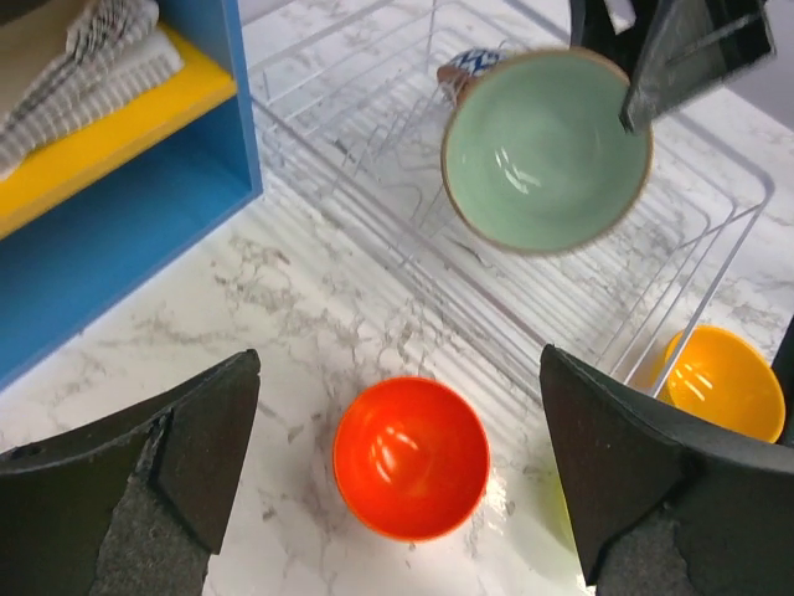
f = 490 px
Is the red bowl's width under 9.7 inches? -> Yes
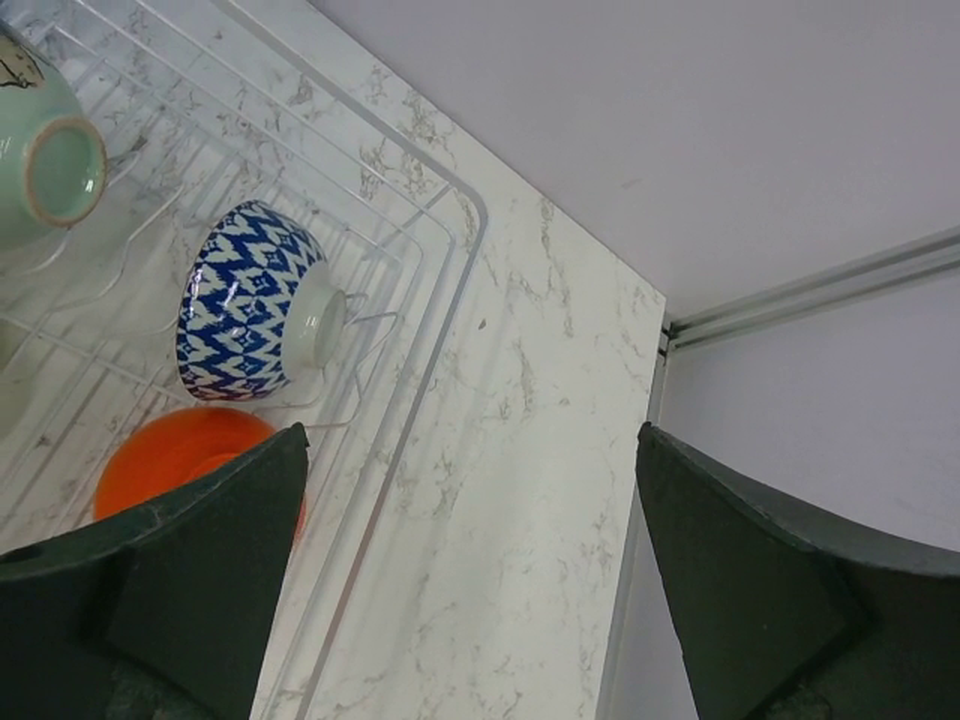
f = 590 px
Is the patterned bowl at [261, 308]'s width under 8 inches? -> Yes
